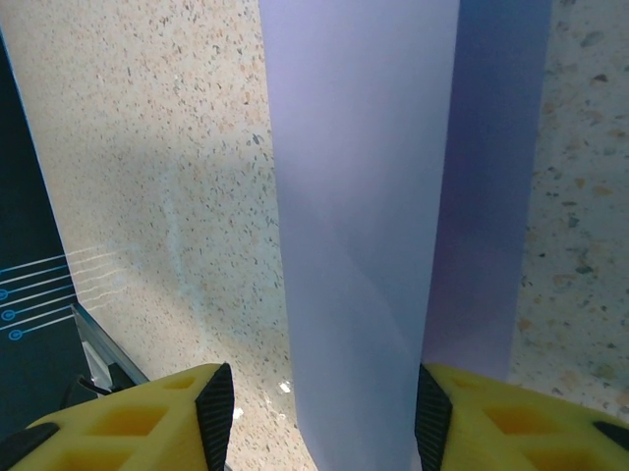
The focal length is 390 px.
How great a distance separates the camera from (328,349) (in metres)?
0.15

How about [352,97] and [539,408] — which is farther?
[352,97]

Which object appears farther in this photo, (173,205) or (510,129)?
(173,205)

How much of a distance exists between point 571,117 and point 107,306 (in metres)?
0.51

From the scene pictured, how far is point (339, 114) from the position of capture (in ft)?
0.38

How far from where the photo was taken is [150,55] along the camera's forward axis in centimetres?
21.8

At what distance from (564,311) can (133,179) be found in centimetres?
28.6

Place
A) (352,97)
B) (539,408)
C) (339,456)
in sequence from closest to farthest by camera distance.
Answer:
(539,408) < (352,97) < (339,456)

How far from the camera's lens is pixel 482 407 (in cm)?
6.8

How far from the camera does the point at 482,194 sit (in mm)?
94

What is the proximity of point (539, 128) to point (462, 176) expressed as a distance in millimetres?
21

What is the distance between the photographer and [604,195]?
0.275 ft

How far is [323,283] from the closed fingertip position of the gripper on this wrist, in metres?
0.06

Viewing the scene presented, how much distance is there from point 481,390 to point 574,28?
7.7cm

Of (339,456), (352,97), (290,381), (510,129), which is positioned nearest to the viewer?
(510,129)

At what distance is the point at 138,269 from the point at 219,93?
0.713 ft

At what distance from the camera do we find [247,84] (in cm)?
16.2

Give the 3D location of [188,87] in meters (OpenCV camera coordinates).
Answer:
(-0.066, -0.078, 0.197)

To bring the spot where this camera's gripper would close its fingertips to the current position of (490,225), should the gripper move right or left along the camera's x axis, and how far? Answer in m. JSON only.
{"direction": "right", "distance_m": 0.043}

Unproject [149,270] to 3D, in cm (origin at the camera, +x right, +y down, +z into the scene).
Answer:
(-13.7, 2.6, 31.7)

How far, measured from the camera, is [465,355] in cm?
11.0

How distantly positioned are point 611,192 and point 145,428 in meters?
0.11

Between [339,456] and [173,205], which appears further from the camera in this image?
[173,205]

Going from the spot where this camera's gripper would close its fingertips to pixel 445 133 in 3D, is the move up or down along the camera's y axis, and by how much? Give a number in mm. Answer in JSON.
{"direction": "up", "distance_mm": 59}

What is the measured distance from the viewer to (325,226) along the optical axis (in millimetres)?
135

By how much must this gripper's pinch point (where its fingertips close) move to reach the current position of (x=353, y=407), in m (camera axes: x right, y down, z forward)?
(0.013, 0.030, 0.055)

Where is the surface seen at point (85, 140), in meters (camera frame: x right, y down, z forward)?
(-0.212, -0.091, 0.351)
